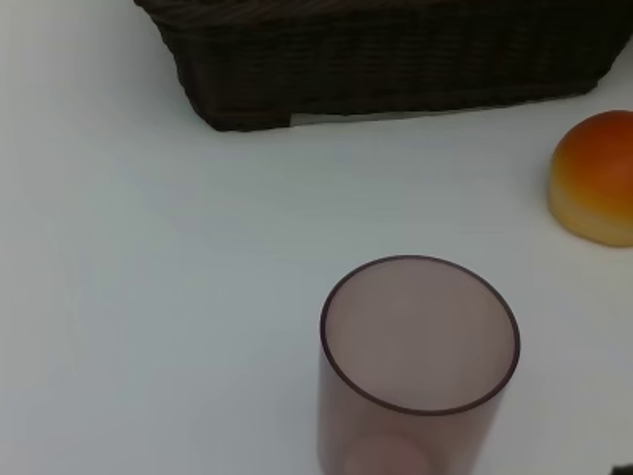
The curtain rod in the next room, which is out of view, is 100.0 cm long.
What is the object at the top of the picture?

It is a dark brown woven basket.

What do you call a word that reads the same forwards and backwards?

A palindrome

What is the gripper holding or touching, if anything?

Nothing that can be seen

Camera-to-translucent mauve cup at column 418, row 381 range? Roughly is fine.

397 mm

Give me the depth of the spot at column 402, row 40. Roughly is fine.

495 mm

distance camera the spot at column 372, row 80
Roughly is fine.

519 mm

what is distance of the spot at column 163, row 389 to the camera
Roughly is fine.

425 mm

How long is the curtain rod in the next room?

The curtain rod is 100.0 cm long.

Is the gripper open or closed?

It can't be told from this photo, because the gripper's fingers aren't clearly in view.

